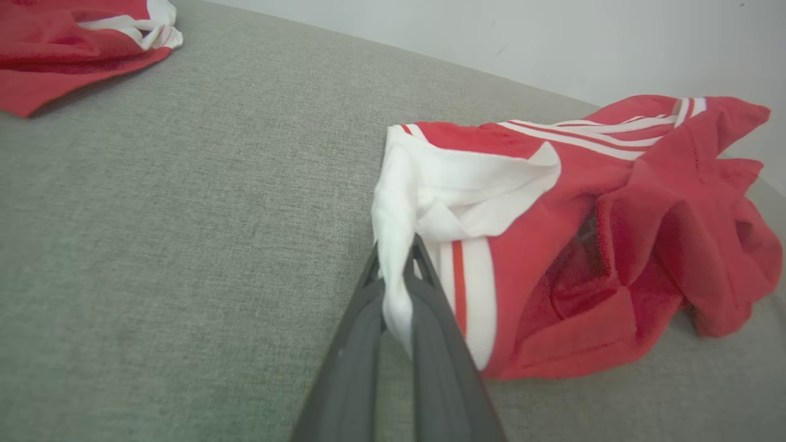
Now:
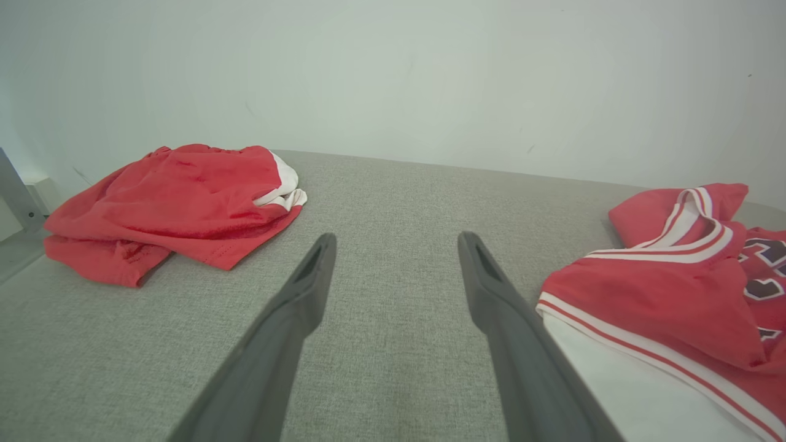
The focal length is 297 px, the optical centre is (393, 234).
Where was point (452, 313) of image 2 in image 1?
[362, 202]
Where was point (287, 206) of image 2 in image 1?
[144, 43]
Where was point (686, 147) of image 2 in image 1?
[657, 76]
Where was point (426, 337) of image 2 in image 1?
[317, 230]
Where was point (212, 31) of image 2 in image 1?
out of view
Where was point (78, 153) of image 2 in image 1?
out of view
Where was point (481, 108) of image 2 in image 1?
out of view
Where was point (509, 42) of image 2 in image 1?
out of view
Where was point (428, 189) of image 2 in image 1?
[365, 59]
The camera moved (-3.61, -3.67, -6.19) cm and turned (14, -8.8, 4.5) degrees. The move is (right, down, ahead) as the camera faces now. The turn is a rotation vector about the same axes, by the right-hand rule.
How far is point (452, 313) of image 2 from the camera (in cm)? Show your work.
In image 1: (362, 202)
Lens distortion: small
Corrected for the turn = (362, 202) rotated by (-14, 8.8, -4.5) degrees = (408, 276)
Shift in x = 408 - 452 = -44 px
Pixels from centre = 408 - 393 = 15 px
Depth = (focal length * move right - pixels from centre * move ahead) / shift = (297 * (-3.61) - 15 * (-6.19)) / (-44) = (-1072.17 - (-92.85)) / (-44) = -979.32 / (-44) = 22.3 cm
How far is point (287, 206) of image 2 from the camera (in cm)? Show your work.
In image 1: (144, 43)
Lens distortion: too large to triangulate
Depth by eye: about 30.0 cm
